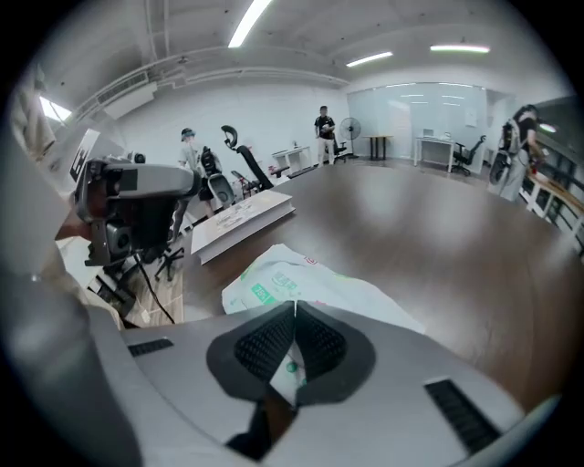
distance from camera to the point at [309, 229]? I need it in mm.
284 mm

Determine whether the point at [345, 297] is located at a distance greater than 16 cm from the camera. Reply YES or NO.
NO

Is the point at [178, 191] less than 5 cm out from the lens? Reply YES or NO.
NO

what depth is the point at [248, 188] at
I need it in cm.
241.3 cm

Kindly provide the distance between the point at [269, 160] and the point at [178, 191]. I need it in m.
3.684 m

